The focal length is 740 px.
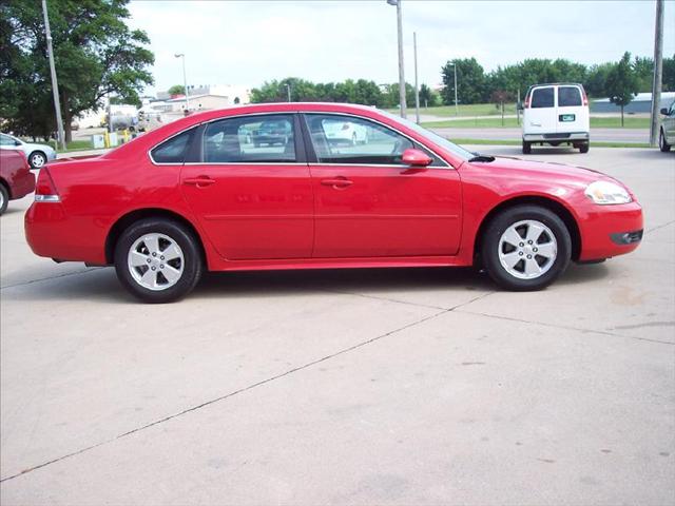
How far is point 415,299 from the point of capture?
5.92m

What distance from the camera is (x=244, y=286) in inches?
264

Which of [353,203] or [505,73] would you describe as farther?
[505,73]

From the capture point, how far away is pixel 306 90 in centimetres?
5778

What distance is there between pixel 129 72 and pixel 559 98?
3668 centimetres

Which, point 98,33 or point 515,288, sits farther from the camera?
point 98,33

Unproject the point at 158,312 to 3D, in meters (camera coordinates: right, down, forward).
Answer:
(-1.43, 0.48, 5.95)

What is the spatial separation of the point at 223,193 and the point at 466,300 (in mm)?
2118

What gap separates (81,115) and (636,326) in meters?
53.6

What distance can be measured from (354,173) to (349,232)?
474 mm

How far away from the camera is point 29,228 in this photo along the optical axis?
6.30 meters

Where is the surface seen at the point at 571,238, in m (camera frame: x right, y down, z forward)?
(1.91, -0.12, 6.07)

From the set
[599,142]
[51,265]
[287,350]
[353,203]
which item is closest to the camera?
[287,350]

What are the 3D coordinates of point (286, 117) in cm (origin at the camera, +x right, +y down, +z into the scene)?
(-42, -111, 611)

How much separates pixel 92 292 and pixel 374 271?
8.60ft

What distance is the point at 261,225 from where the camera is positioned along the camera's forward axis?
19.7 feet

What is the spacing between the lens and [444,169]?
5.94 meters

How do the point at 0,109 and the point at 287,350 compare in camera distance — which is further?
the point at 0,109

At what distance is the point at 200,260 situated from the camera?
6.14 meters

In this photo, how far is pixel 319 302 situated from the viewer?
604 centimetres

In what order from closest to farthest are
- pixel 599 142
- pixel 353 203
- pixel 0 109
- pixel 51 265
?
pixel 353 203
pixel 51 265
pixel 599 142
pixel 0 109

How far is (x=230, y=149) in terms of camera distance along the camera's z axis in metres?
6.11

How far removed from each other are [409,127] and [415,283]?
135 centimetres
